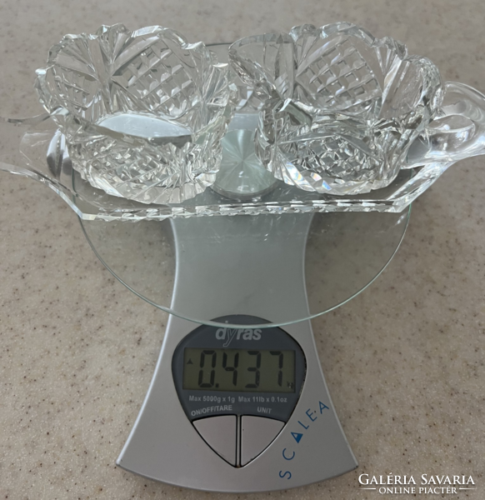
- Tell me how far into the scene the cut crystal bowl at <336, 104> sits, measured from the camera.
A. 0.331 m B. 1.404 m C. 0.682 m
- A. 0.331 m
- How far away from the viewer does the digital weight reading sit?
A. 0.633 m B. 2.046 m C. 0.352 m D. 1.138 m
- C. 0.352 m
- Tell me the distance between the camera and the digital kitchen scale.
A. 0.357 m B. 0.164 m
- A. 0.357 m
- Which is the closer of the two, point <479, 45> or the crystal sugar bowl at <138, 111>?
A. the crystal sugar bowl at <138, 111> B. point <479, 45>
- A. the crystal sugar bowl at <138, 111>
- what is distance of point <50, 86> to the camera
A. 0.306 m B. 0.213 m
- A. 0.306 m
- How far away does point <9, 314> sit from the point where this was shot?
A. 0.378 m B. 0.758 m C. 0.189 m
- A. 0.378 m
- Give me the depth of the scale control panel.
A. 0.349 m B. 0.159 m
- A. 0.349 m
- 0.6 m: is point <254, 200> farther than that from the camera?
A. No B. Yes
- A. No
